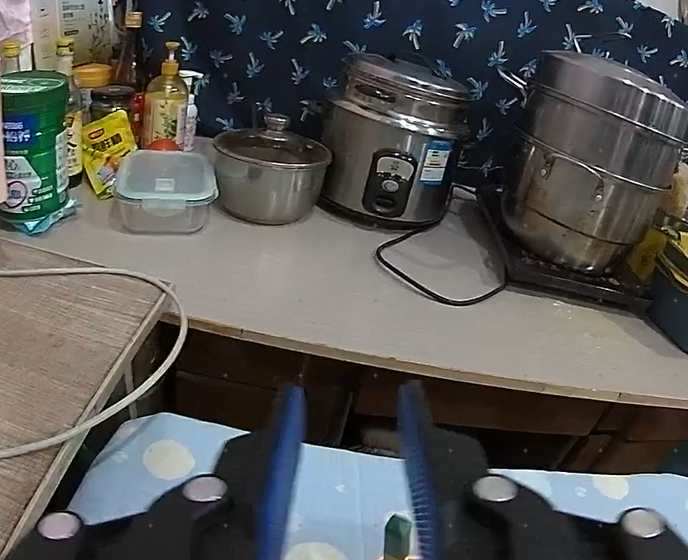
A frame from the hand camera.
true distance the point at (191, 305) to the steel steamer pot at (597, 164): 58 cm.
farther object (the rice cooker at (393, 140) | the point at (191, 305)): The rice cooker at (393, 140).
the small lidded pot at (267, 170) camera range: 71 cm.
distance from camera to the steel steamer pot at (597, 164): 63 cm.
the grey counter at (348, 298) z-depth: 63 cm.
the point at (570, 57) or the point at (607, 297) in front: The point at (570, 57).
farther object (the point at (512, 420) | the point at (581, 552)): The point at (512, 420).
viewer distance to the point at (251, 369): 71 cm.
